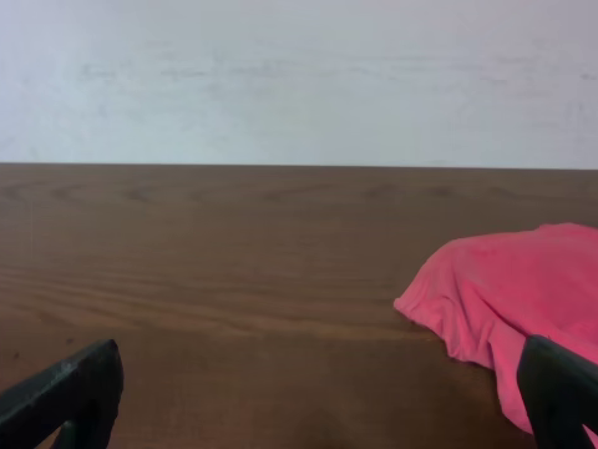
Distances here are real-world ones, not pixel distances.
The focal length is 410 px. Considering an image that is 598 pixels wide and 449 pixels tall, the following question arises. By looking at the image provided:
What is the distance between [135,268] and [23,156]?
43.6 centimetres

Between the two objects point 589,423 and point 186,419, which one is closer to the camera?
point 589,423

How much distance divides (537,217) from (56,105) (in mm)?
694

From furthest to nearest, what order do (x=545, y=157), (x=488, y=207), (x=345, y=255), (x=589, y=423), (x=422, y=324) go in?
(x=545, y=157) > (x=488, y=207) > (x=345, y=255) > (x=422, y=324) > (x=589, y=423)

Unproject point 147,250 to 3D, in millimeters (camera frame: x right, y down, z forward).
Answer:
(-162, 27, 441)

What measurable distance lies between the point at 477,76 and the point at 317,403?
453 millimetres

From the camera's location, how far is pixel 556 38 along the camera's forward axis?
1.562 ft

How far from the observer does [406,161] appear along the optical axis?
587mm

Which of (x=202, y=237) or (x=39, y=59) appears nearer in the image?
(x=202, y=237)

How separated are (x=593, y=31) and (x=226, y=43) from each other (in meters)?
0.460

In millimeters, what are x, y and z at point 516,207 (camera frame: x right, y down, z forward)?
(259, -20, 469)

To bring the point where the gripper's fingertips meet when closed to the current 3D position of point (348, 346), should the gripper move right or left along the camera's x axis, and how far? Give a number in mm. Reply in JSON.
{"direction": "right", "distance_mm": 34}

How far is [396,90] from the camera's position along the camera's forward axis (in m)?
0.539

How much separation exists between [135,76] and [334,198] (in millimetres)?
343

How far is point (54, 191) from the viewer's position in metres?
0.582

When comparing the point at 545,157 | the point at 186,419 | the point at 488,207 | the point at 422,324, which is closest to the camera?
the point at 186,419

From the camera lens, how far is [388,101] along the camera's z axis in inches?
21.60

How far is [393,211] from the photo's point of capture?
47.8 centimetres

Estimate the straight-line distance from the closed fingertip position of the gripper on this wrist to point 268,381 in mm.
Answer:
208

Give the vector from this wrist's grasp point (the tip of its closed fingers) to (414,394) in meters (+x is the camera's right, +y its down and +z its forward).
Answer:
(0.074, 0.080, 0.173)

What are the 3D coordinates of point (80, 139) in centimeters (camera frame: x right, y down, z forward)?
(-34.8, -13.6, 65.7)

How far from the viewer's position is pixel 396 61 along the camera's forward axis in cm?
52.1

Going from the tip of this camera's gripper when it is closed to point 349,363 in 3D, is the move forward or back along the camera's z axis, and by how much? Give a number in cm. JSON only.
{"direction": "forward", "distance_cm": 19.9}

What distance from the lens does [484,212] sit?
465 millimetres

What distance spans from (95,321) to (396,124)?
1.434 feet

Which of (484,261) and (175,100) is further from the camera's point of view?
(175,100)

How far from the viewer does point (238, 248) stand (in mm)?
433
